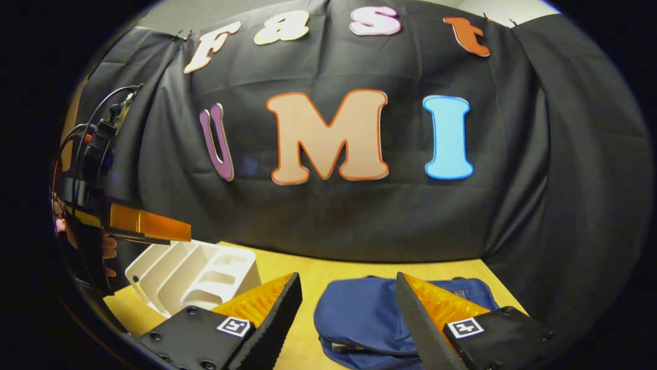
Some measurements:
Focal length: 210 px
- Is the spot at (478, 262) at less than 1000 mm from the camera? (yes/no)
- yes
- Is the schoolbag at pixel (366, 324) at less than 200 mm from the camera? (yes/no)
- no
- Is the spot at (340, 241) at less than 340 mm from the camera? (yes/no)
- no
